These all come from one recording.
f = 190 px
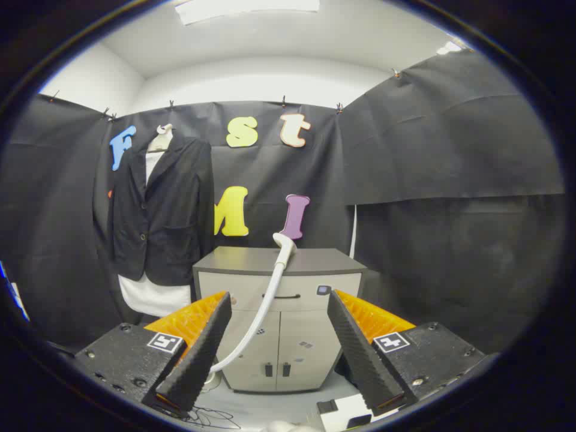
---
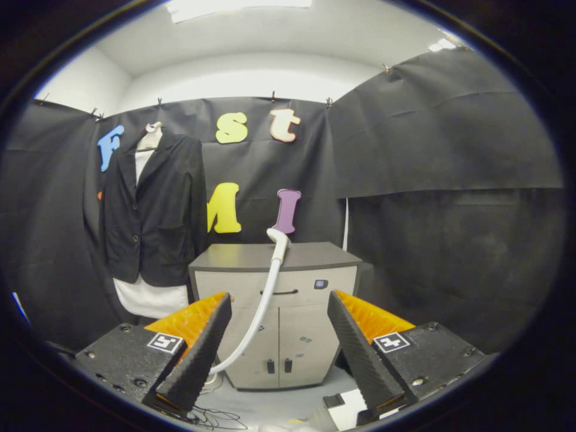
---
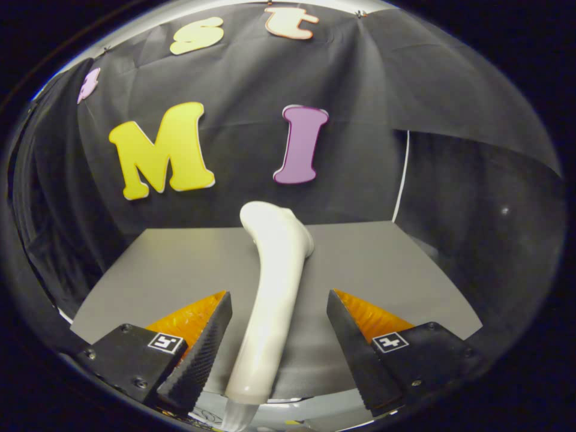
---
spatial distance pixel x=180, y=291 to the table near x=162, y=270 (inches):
2.5
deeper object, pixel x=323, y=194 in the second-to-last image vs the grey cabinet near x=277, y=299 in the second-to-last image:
pixel x=323, y=194 in the second-to-last image
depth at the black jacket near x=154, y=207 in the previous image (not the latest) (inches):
22.0
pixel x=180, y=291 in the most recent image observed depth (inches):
8.1
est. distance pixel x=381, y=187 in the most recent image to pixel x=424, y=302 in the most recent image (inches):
21.5
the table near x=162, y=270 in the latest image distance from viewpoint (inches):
9.4
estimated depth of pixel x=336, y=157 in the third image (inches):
23.6
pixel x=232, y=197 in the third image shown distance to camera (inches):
24.6
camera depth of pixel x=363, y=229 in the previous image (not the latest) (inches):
40.0
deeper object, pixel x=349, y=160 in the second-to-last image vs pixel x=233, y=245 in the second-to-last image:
pixel x=349, y=160 in the second-to-last image
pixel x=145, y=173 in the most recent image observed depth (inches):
19.8
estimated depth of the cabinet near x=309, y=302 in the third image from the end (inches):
22.1
